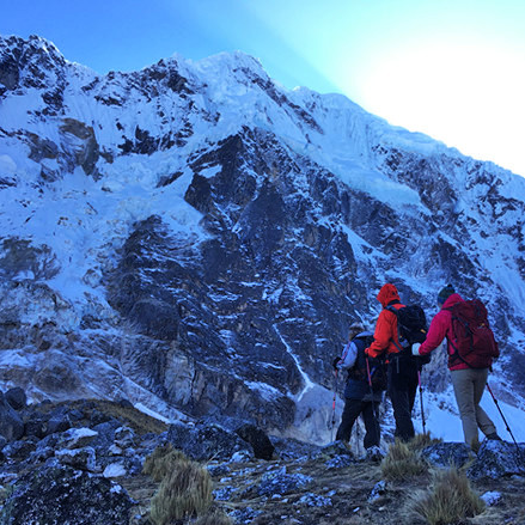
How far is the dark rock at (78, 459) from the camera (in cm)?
362.7
